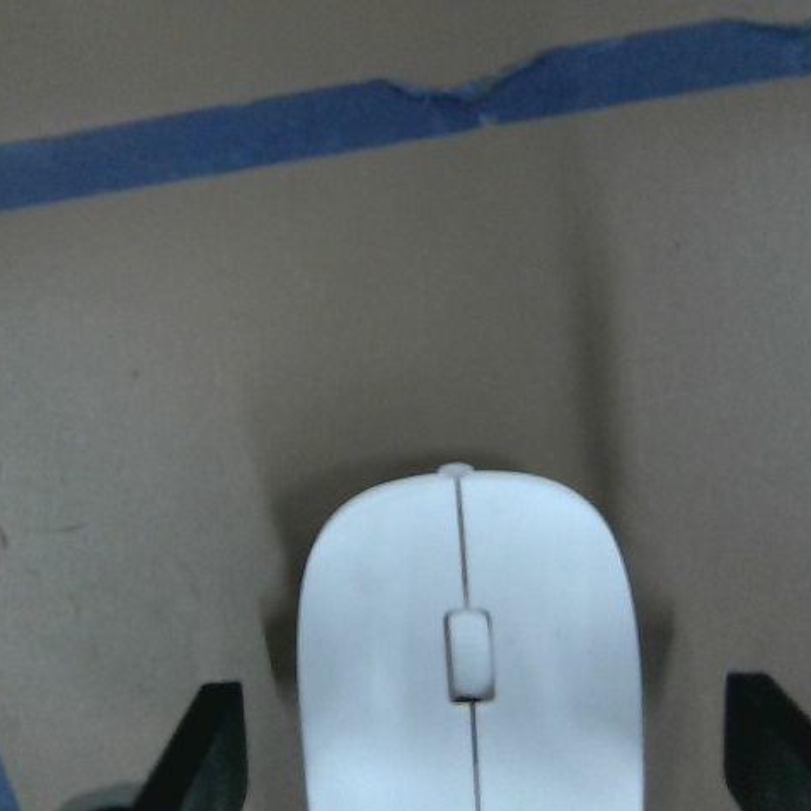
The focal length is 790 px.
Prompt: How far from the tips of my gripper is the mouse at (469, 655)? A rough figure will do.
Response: 4 cm

